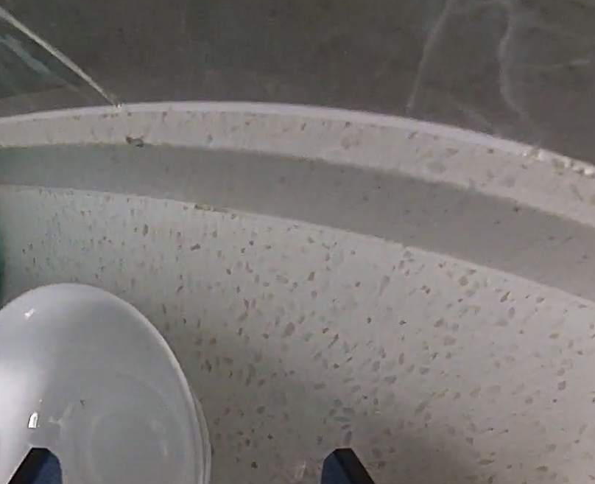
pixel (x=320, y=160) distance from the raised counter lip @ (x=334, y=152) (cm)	0.5
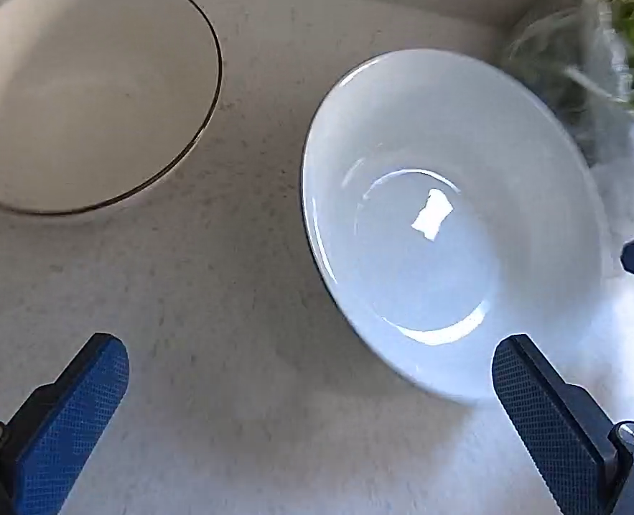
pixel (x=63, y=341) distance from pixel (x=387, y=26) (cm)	31.7
